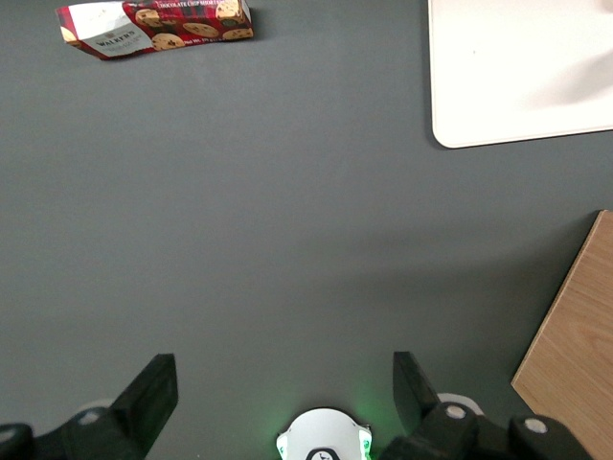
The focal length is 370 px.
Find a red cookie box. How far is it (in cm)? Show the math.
Pixel: (105, 29)
Edges: (63, 35), (249, 15)
Size in pixels = √((249 − 63)² + (35 − 15)²) = 187 px
Actual size ≈ 24.3 cm
Distance from the camera = focal length × actual size / size in pixels = 370 × 24.3 / 187 = 48.1 cm
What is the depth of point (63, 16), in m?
0.476
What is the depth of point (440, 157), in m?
0.581
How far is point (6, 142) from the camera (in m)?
0.584
